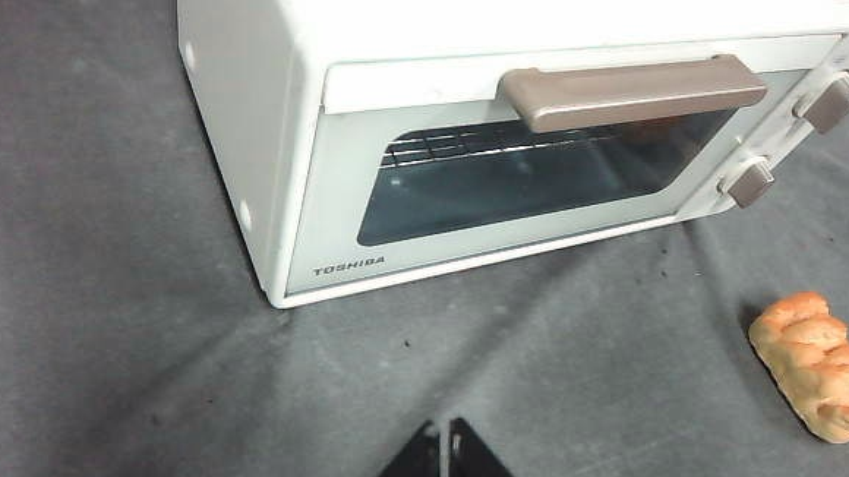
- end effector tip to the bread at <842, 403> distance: 40.0 cm.
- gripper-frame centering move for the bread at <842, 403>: Right: 25.7 cm / down: 15.5 cm.
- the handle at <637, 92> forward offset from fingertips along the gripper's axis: 17.6 cm.
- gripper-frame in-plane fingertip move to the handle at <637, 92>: Right: 8.1 cm / up: 4.7 cm.
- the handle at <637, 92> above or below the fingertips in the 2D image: Above.
